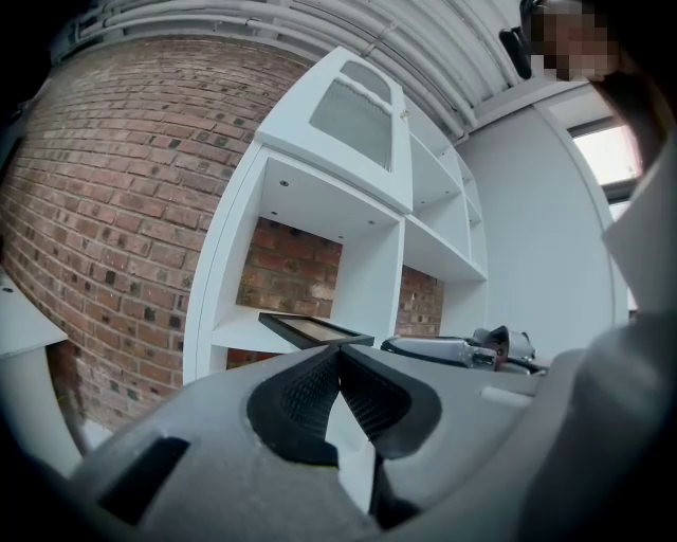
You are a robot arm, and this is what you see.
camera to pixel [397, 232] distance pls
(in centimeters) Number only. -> 30.2
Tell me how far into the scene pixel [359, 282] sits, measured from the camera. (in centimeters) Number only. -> 37.3
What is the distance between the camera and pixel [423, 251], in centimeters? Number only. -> 46.7
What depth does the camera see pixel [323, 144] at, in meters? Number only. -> 0.206
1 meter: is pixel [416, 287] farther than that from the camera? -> no
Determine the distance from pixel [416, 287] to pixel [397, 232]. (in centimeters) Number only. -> 59.4
